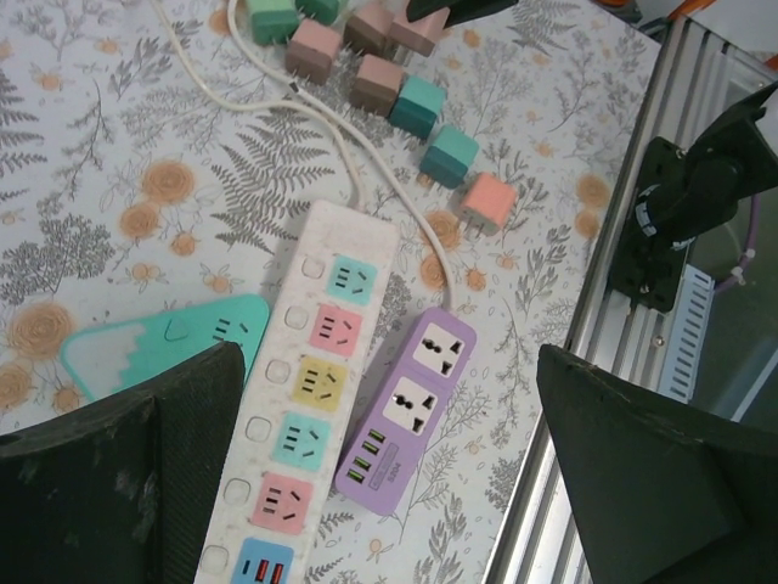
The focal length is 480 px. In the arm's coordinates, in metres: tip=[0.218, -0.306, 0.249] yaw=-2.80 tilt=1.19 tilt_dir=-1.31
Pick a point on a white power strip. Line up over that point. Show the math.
White power strip: pixel (304, 382)
Where the gripper would land: (328, 406)
Offset right in the picture ≈ -0.018 m
Offset up in the picture ≈ 0.016 m
Picture right, in the arm's axes = (cos(yaw), sin(yaw)) = (cos(-2.80), sin(-2.80)) = (-0.942, -0.335)
Picture up, in the arm's axes = (-sin(yaw), cos(yaw)) = (0.335, -0.942)
Move = offset right × picture right + offset up × picture up = -0.018 × (-0.942, -0.335) + 0.016 × (0.335, -0.942) = (0.022, -0.009) m
New position = tip + move = (0.218, -0.306) + (0.022, -0.009) = (0.240, -0.315) m
Distance to move = √(0.022² + (-0.009)²) = 0.024 m
Already lined up (within 0.02 m)? 0.024 ≥ 0.02, so no
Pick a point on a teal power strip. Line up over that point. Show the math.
Teal power strip: pixel (112, 358)
Where the gripper would land: (328, 406)
Offset right in the picture ≈ -0.143 m
Offset up in the picture ≈ 0.024 m
Picture right, in the arm's axes = (cos(yaw), sin(yaw)) = (cos(-2.80), sin(-2.80)) = (-0.942, -0.335)
Picture up, in the arm's axes = (-sin(yaw), cos(yaw)) = (0.335, -0.942)
Move = offset right × picture right + offset up × picture up = -0.143 × (-0.942, -0.335) + 0.024 × (0.335, -0.942) = (0.143, 0.025) m
New position = tip + move = (0.218, -0.306) + (0.143, 0.025) = (0.361, -0.281) m
Distance to move = √(0.143² + 0.025²) = 0.145 m
Already lined up (within 0.02 m)? 0.145 ≥ 0.02, so no
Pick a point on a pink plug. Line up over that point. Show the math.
Pink plug: pixel (490, 200)
Where the gripper would land: (328, 406)
Offset right in the picture ≈ 0.138 m
Offset up in the picture ≈ 0.185 m
Picture right, in the arm's axes = (cos(yaw), sin(yaw)) = (cos(-2.80), sin(-2.80)) = (-0.942, -0.335)
Picture up, in the arm's axes = (-sin(yaw), cos(yaw)) = (0.335, -0.942)
Move = offset right × picture right + offset up × picture up = 0.138 × (-0.942, -0.335) + 0.185 × (0.335, -0.942) = (-0.068, -0.220) m
New position = tip + move = (0.218, -0.306) + (-0.068, -0.220) = (0.150, -0.526) m
Distance to move = √((-0.068)² + (-0.220)²) = 0.230 m
Already lined up (within 0.02 m)? 0.230 ≥ 0.02, so no
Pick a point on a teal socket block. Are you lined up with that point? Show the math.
Teal socket block: pixel (274, 18)
Where the gripper would land: (328, 406)
Offset right in the picture ≈ -0.066 m
Offset up in the picture ≈ 0.343 m
Picture right, in the arm's axes = (cos(yaw), sin(yaw)) = (cos(-2.80), sin(-2.80)) = (-0.942, -0.335)
Picture up, in the arm's axes = (-sin(yaw), cos(yaw)) = (0.335, -0.942)
Move = offset right × picture right + offset up × picture up = -0.066 × (-0.942, -0.335) + 0.343 × (0.335, -0.942) = (0.177, -0.301) m
New position = tip + move = (0.218, -0.306) + (0.177, -0.301) = (0.395, -0.607) m
Distance to move = √(0.177² + (-0.301)²) = 0.349 m
Lined up (within 0.02 m)? 0.349 ≥ 0.02, so no
